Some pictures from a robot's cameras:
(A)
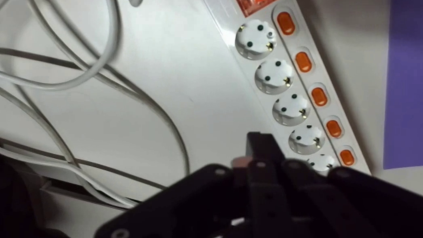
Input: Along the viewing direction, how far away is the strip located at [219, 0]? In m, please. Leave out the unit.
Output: 0.271
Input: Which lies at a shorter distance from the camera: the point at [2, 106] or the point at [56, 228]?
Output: point at [2, 106]
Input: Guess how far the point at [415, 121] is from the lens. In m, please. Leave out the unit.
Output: 0.346
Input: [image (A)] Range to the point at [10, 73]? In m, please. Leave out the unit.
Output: 0.377
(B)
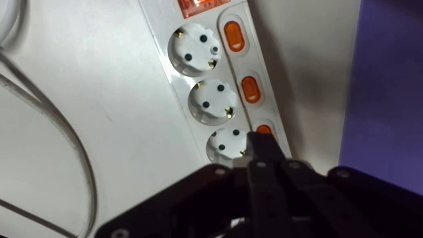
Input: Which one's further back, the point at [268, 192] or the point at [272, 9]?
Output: point at [272, 9]
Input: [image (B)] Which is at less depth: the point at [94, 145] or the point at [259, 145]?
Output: point at [259, 145]
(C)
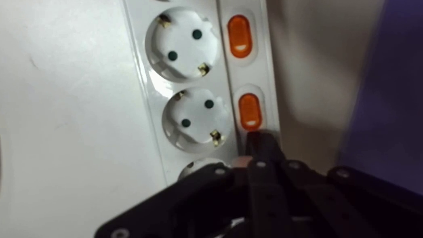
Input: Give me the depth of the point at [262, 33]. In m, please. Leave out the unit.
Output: 0.159
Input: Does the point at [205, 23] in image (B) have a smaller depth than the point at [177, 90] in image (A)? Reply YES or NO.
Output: YES
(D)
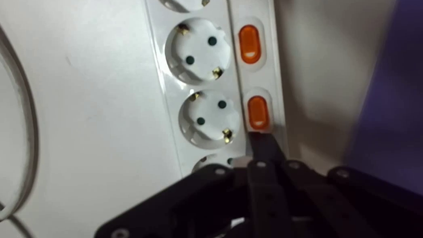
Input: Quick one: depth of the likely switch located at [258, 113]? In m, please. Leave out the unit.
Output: 0.184
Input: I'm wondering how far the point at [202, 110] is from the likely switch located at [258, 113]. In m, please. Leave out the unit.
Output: 0.040
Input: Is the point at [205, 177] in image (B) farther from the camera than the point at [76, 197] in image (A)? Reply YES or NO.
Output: NO
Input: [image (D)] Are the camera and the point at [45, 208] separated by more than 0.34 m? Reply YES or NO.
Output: NO
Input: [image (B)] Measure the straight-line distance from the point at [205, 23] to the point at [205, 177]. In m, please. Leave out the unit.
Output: 0.133
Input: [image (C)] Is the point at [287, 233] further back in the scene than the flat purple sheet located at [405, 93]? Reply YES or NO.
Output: NO
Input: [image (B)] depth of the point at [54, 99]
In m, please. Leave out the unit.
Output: 0.277
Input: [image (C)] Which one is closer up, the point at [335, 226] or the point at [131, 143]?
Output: point at [335, 226]
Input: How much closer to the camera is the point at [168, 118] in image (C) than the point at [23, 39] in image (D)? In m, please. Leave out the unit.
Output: 0.046
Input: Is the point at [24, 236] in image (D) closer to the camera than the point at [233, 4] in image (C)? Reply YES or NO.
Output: NO
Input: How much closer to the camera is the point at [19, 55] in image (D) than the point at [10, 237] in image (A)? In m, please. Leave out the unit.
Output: 0.207
